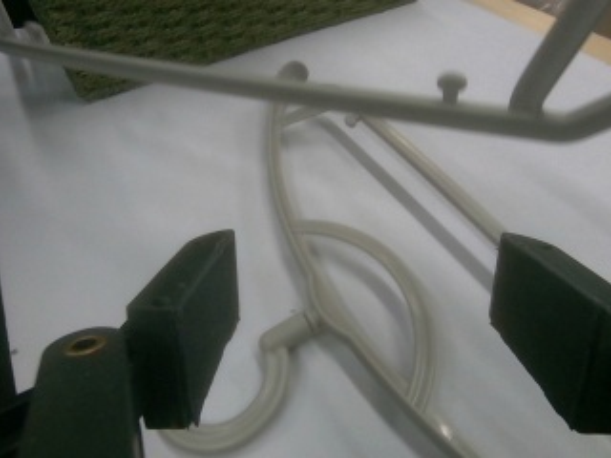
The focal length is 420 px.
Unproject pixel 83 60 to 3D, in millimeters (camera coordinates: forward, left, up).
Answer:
(326, 170, 130)

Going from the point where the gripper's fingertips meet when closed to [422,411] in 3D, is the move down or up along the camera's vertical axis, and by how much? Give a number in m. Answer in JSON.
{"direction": "down", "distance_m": 0.075}

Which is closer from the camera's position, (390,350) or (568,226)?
(390,350)

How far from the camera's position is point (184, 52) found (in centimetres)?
37.1

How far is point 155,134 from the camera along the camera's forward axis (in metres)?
0.325

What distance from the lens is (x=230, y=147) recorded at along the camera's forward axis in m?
0.310

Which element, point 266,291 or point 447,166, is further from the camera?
point 447,166

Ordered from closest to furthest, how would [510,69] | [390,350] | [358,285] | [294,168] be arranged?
[390,350] → [358,285] → [294,168] → [510,69]

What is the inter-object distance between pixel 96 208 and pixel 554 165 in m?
0.313

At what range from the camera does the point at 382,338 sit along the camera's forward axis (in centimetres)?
20.8

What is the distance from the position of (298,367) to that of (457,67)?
1.017ft

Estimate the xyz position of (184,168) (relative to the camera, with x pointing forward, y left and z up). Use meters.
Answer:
(0.298, 0.085, 0.043)

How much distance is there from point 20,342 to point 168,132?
0.576 feet

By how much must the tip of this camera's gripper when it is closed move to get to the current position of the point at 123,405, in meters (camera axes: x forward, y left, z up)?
(-0.057, 0.038, -0.016)

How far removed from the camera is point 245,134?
1.050 feet

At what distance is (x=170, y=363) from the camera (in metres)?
0.070

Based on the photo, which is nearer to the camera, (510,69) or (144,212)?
(144,212)

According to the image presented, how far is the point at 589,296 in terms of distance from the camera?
0.227 ft

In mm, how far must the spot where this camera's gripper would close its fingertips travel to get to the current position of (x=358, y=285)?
120

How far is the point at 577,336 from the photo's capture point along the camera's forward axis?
0.233 ft

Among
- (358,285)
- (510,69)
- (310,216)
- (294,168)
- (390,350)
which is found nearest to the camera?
(390,350)

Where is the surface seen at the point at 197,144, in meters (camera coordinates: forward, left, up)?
(0.315, 0.080, 0.064)

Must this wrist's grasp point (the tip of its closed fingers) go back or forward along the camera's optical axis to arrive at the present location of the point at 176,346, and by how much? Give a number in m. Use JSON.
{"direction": "back", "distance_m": 0.042}

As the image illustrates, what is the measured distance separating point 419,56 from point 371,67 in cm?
5.1

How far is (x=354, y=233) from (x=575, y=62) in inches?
11.78

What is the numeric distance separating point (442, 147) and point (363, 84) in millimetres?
102

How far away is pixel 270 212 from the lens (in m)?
0.267
